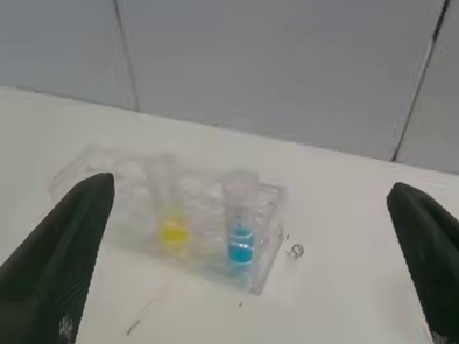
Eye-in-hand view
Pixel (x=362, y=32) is 6.2 inches above the table.
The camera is 12.9 inches above the table.
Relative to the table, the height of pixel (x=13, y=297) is 10.3 inches.
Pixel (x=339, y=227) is 0.0 inches above the table.
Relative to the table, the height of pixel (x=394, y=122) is 2.2 inches.
